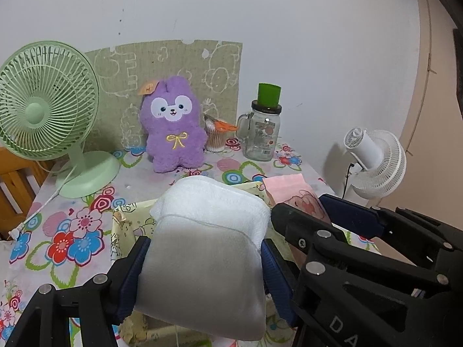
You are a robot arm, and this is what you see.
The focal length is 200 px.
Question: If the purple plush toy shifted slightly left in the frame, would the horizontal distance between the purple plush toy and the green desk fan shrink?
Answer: yes

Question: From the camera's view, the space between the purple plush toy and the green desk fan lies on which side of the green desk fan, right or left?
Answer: right

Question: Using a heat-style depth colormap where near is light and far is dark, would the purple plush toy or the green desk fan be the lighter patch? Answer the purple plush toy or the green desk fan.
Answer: the green desk fan

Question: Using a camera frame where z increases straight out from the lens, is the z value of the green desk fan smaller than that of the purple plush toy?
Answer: yes

